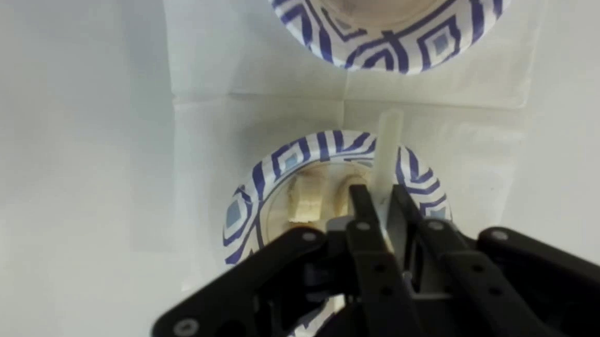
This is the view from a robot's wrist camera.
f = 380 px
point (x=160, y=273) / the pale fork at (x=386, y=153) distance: 20.8 cm
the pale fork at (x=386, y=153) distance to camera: 16.5 cm
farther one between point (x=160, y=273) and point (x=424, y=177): point (x=160, y=273)
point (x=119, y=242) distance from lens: 27.9 cm
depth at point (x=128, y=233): 27.7 cm
